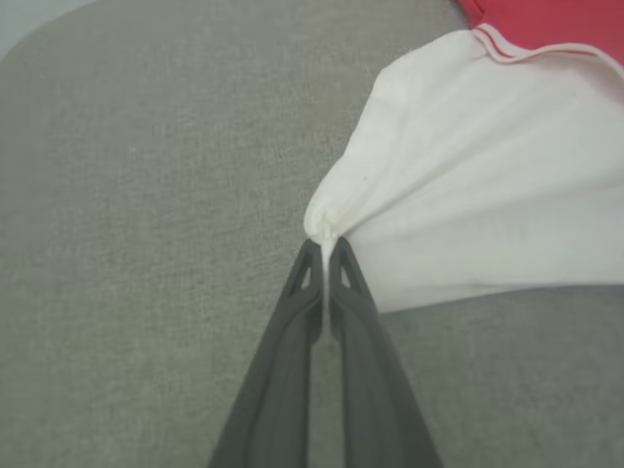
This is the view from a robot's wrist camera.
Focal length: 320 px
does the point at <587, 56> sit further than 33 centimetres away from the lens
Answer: No
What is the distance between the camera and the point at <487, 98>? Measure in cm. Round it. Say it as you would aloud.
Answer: Fifteen centimetres
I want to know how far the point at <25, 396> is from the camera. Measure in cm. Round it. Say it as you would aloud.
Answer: Fifteen centimetres
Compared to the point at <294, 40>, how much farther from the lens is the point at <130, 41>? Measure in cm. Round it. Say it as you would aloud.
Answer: Five centimetres
